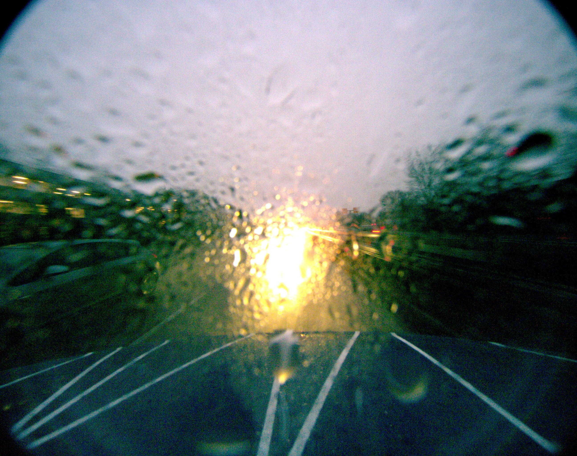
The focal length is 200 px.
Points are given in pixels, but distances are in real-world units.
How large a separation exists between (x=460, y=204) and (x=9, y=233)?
47.7 m

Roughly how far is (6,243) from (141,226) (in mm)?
12529

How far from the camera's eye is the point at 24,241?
1538 centimetres

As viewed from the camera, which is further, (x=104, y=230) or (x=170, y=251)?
(x=104, y=230)

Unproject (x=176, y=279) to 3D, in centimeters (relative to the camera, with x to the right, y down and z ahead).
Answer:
(-357, 156, 640)

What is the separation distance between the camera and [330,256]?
11.1 metres

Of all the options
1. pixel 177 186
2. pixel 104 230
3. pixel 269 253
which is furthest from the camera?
pixel 177 186

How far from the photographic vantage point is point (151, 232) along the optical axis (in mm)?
29140

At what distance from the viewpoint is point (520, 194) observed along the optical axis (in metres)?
22.0

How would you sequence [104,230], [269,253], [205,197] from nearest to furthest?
[269,253]
[104,230]
[205,197]

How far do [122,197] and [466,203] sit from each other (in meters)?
45.9

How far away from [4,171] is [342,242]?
2536cm

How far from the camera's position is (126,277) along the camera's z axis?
4.32 m

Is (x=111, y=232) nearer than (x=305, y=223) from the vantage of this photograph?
Yes

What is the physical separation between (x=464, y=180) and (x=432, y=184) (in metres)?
8.23

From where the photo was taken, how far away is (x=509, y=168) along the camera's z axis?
24.1 m

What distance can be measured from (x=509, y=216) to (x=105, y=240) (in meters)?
43.0

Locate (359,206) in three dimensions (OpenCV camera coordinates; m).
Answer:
(24.54, -8.25, 70.78)

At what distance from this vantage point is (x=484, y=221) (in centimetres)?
2263

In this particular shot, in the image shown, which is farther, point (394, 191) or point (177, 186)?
point (394, 191)

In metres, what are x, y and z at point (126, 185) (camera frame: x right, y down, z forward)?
(-21.16, -5.77, 26.25)

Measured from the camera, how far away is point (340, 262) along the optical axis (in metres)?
8.98

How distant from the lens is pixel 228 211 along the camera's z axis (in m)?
68.7
